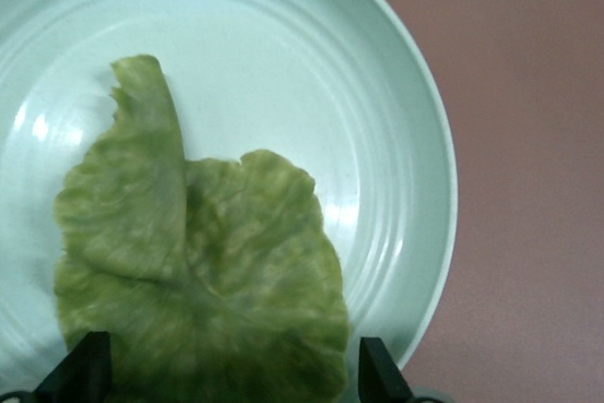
Operator here: in the gripper camera, should I jog up or down to aim at the mint plate at [390, 72]?
up

In order to align with the mint plate at [390, 72], should the arm translate left or right?
right

Quick check: fingertips to the mint plate at [390, 72], along the approach axis, how far? Give it in millimetres. No need to be exact. Say it as you would aloud.
forty-three millimetres

